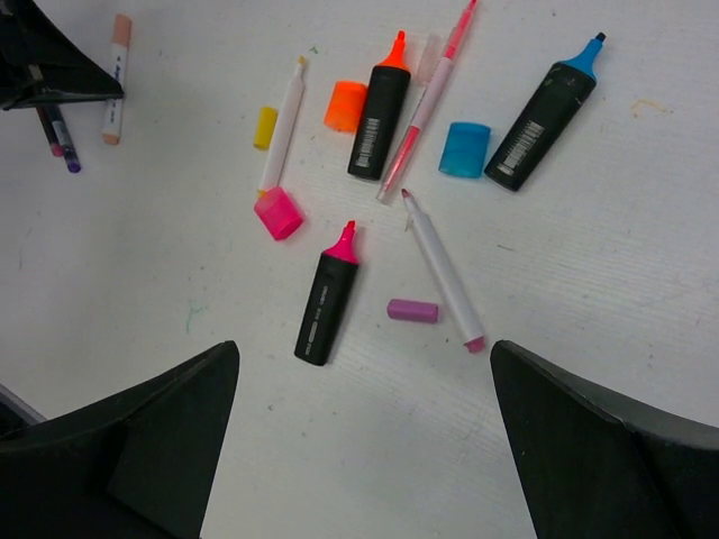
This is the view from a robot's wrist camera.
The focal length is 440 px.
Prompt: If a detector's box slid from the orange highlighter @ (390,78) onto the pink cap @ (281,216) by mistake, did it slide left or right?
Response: left

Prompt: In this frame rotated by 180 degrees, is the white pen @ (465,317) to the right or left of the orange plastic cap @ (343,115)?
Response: left

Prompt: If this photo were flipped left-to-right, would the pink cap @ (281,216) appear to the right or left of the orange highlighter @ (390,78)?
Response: right

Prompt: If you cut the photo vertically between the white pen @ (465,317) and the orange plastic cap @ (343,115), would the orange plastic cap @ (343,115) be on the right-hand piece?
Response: no

